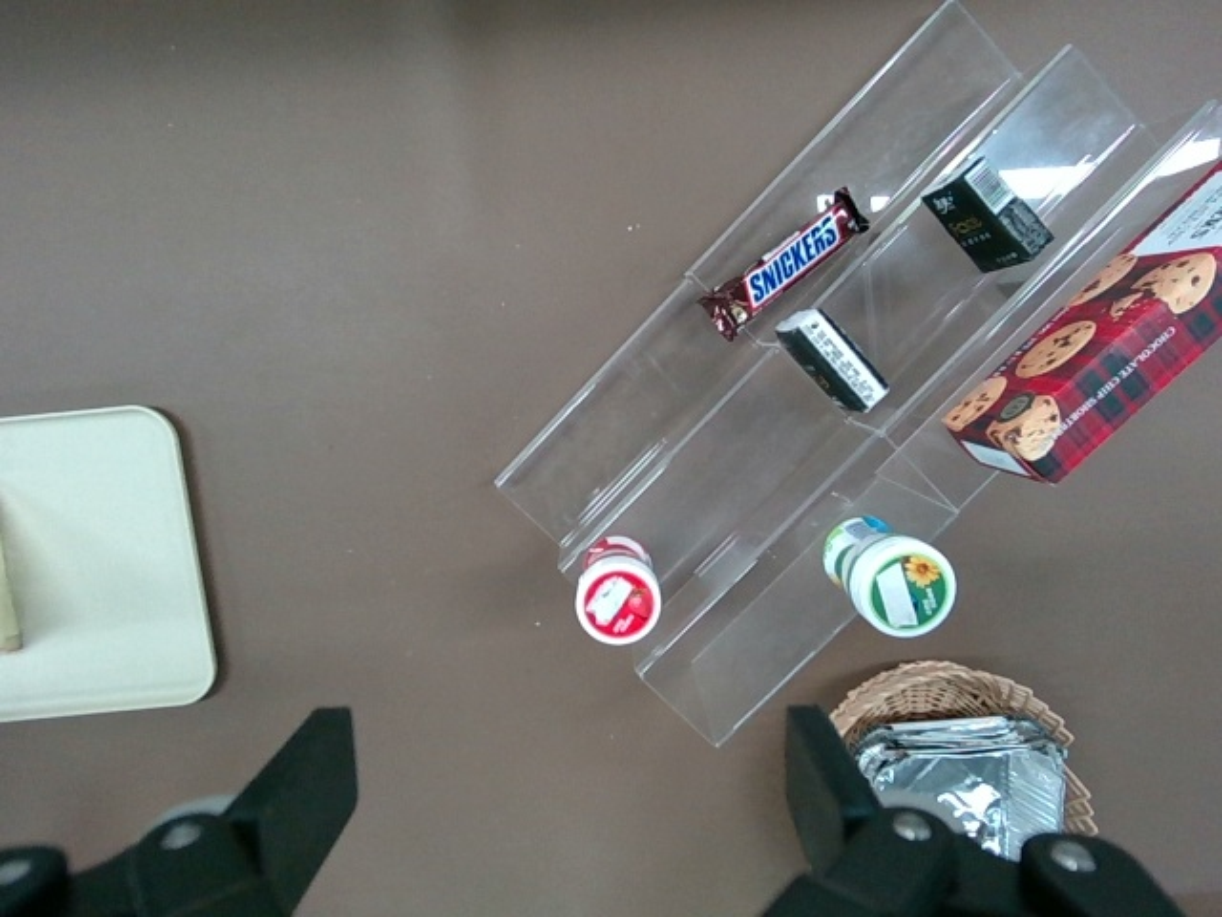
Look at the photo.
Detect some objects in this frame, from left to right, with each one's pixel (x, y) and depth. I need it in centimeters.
chocolate bar: [732, 304]; 52.5 cm
clear acrylic display rack: [734, 470]; 62.0 cm
white green lidded jar: [902, 585]; 37.4 cm
wicker basket: [930, 690]; 62.6 cm
small black box: [986, 218]; 45.1 cm

